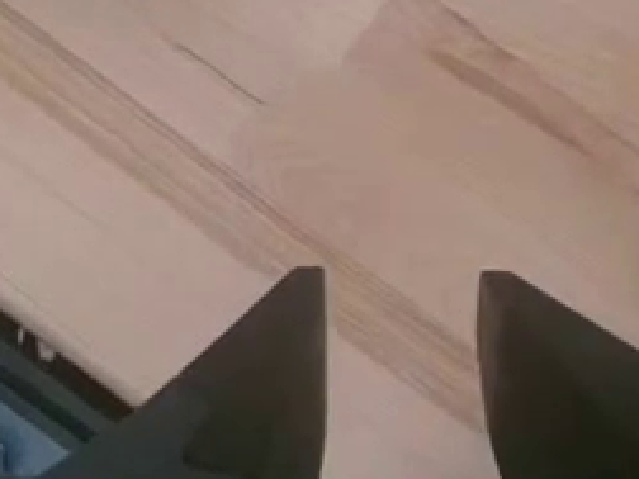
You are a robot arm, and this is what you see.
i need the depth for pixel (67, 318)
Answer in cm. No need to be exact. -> 32 cm
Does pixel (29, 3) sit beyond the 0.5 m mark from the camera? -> no
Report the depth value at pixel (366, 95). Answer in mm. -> 297 mm
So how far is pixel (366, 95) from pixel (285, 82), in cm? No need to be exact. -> 3 cm
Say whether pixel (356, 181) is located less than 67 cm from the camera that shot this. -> yes
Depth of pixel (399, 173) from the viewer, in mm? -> 302 mm
